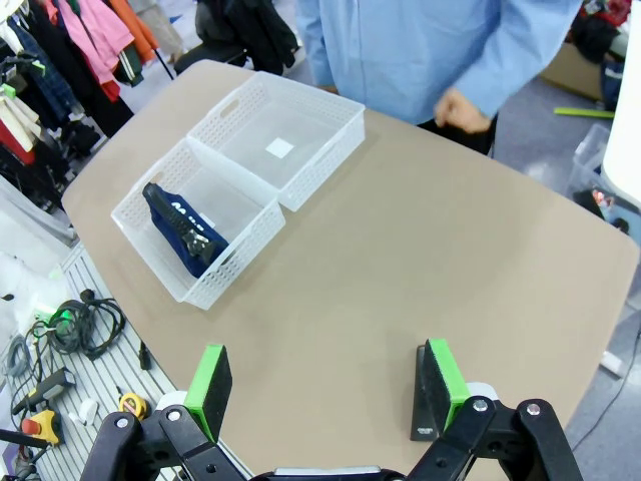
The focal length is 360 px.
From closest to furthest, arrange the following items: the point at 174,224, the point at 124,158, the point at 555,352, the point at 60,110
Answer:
the point at 555,352, the point at 174,224, the point at 124,158, the point at 60,110

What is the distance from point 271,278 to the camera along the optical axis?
1.799 ft

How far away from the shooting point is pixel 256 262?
22.44 inches

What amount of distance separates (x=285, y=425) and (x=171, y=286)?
26.0cm

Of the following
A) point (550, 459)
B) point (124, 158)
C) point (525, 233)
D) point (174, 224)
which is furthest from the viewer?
point (124, 158)

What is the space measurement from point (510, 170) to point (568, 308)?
0.240m

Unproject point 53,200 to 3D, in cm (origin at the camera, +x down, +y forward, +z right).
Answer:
(-31.9, 202.2, -184.5)

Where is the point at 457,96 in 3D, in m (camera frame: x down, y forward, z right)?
(-0.237, 0.514, 0.215)

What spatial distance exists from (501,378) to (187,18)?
461.0 cm

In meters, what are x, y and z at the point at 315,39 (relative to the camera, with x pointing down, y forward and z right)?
(-0.435, 0.679, -0.010)

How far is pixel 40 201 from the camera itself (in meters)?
2.196

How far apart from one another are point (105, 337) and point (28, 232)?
1.353m

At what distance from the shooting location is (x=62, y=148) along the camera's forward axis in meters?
2.730

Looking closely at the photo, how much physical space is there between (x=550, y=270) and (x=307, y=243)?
36.4 cm

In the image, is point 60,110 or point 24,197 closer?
point 60,110

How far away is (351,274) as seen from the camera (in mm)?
518

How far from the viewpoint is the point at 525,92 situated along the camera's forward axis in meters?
1.762

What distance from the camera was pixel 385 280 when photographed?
1.643ft

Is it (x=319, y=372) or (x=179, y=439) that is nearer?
(x=179, y=439)

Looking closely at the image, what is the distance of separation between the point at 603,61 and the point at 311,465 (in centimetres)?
223.6

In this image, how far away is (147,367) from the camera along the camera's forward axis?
2.206 ft

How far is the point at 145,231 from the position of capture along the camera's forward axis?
2.195ft

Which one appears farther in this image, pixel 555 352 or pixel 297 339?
pixel 297 339
